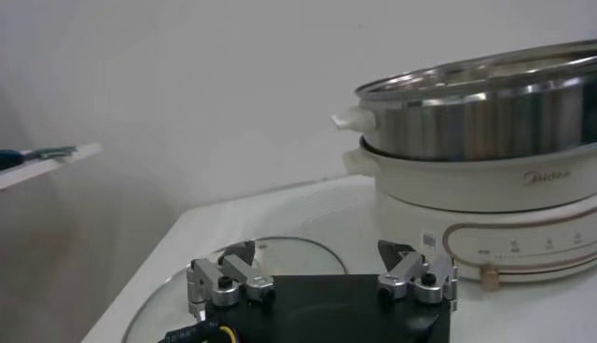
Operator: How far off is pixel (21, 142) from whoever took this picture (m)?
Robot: 0.712 m
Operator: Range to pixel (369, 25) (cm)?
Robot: 63.4 cm
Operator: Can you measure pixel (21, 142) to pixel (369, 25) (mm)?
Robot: 835 mm
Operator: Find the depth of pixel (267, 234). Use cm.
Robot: 55.1 cm
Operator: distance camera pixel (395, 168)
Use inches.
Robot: 13.8 in
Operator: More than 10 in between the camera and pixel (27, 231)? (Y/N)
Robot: Y
